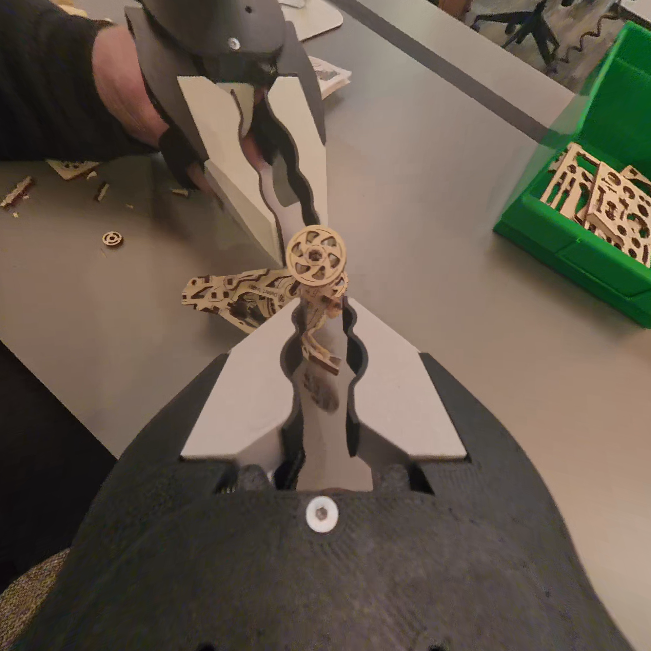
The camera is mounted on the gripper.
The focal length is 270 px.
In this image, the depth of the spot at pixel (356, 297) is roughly 24 centimeters.
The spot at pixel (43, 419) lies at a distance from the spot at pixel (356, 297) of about 24 centimeters.
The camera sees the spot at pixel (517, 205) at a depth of 25 centimeters.
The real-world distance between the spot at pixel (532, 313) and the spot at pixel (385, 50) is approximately 42 centimeters.
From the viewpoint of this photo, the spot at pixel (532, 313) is 26 centimeters away.
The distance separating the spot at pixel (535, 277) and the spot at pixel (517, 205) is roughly 8 centimeters.
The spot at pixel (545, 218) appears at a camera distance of 24 centimeters.
